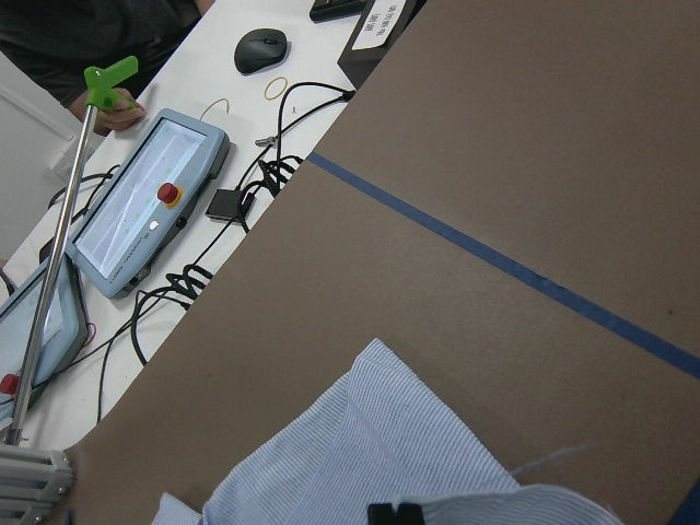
Along the viewing direction, how far away is the point at (317, 494)?

Approximately 340 mm.

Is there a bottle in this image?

No.

Which object lies further away from the lens, the white bench @ (273, 120) or the point at (405, 375)?

The white bench @ (273, 120).

At which pixel can you see a mouse, and how far away, in millimetres?

(259, 49), 823 mm

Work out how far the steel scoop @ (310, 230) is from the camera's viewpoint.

Not in this picture.

